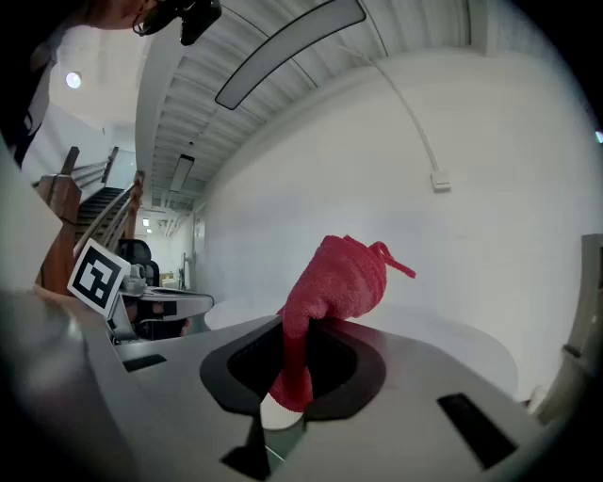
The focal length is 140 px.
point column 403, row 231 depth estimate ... 22in
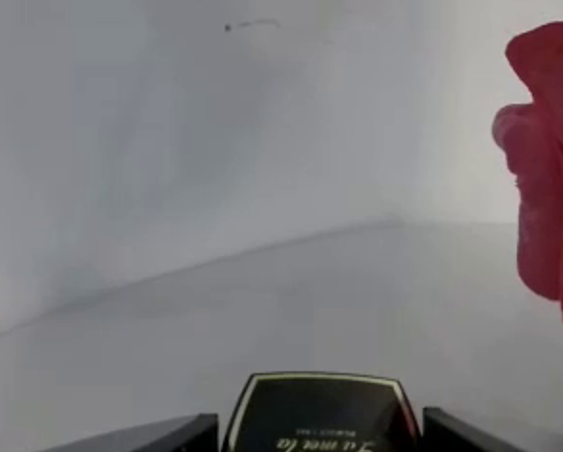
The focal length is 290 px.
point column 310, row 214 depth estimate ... 11in
